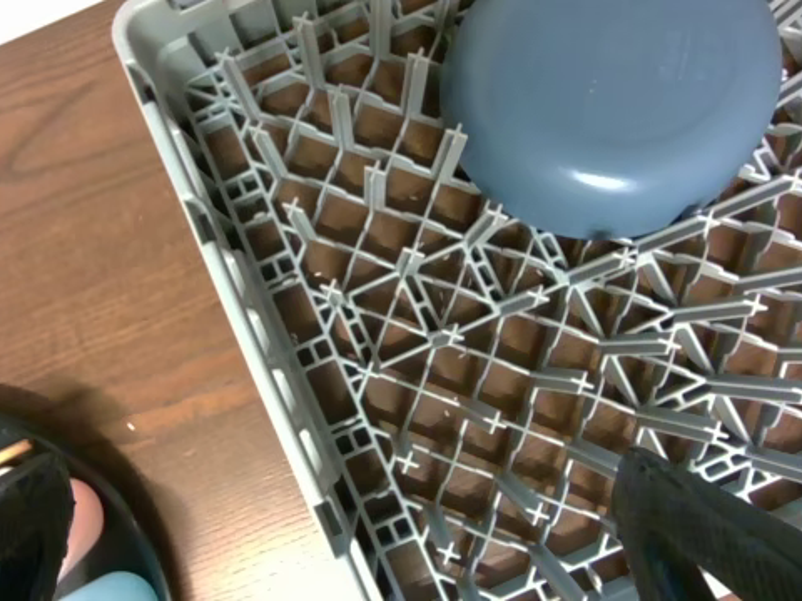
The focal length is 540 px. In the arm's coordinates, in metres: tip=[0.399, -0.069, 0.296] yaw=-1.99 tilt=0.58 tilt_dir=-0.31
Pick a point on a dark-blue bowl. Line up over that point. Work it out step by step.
Dark-blue bowl: at (610, 101)
Spot straight below the gripper: (366, 407)
Error right in the picture ≈ 0.138 m
Error up in the picture ≈ 0.174 m
Picture right, in the arm's axes = (cos(yaw), sin(yaw)) = (cos(-1.99), sin(-1.99)) = (-0.407, -0.913)
Picture up, in the arm's axes = (-sin(yaw), cos(yaw)) = (0.913, -0.407)
Move = error right × picture right + error up × picture up = 0.138 × (-0.407, -0.913) + 0.174 × (0.913, -0.407) = (0.103, -0.197) m
Target = tip + move = (0.399, -0.069) + (0.103, -0.197) = (0.502, -0.266) m
Distance to move = √(0.103² + (-0.197)²) = 0.222 m
Lined up already (within 0.02 m)? 0.222 ≥ 0.02, so no
